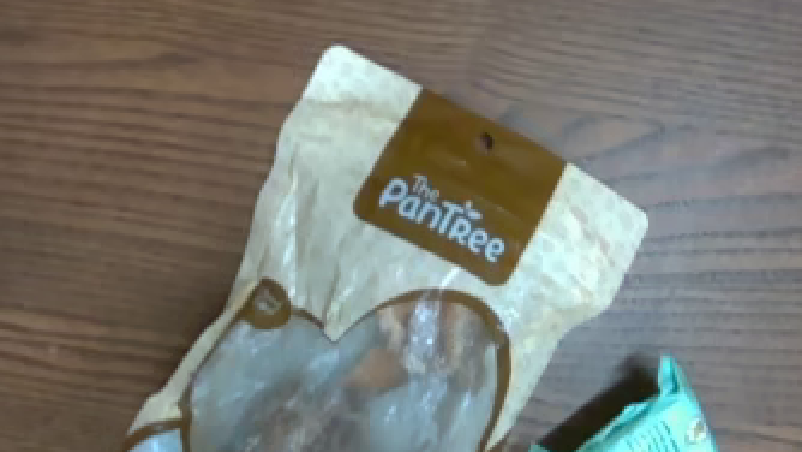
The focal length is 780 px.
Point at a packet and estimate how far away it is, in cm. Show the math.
Position in the image: (443, 246)
Edge pixels: (229, 298), (503, 437)
Size in the image = sqrt((503 - 229)^2 + (437 - 298)^2) = 307 px
Real size ≈ 13.1 cm
Depth = focal length * real size / size in the image = 780 * 13.1 / 307 = 33.3 cm
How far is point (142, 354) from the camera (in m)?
0.343
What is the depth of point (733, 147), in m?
0.334
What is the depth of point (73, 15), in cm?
34.1
